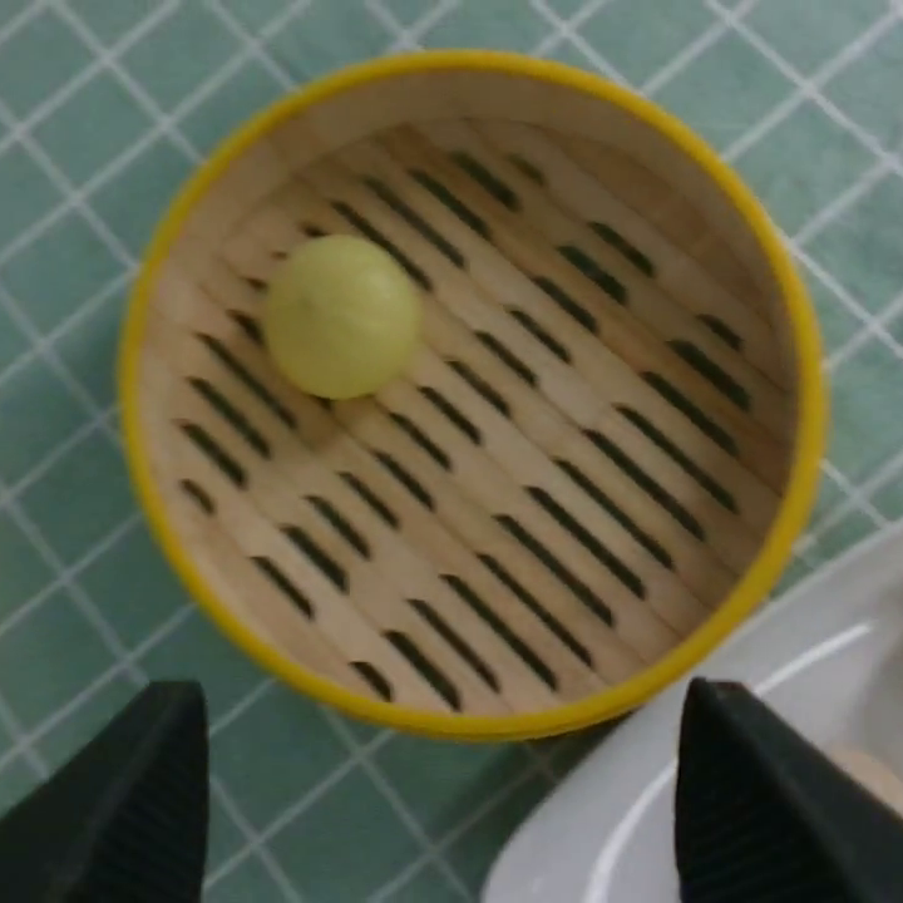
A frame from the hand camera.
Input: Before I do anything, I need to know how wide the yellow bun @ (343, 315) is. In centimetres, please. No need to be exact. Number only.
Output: 5
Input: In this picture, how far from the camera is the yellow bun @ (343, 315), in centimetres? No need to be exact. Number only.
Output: 37
